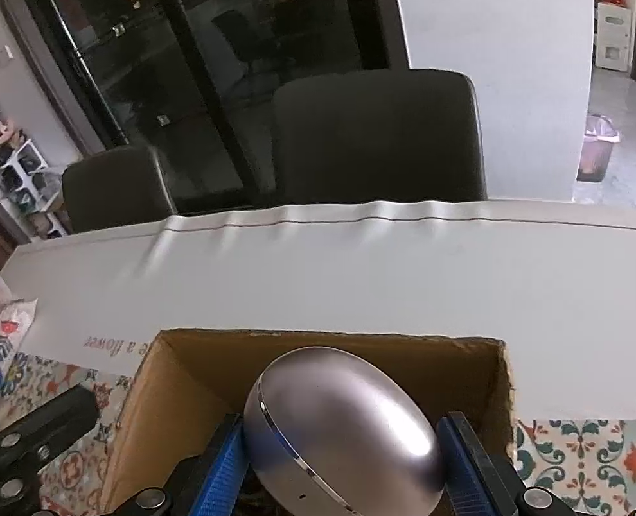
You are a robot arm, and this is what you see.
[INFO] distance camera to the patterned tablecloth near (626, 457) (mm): 232
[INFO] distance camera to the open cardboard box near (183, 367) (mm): 285
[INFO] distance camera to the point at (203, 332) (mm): 255
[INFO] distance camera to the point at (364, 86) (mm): 632
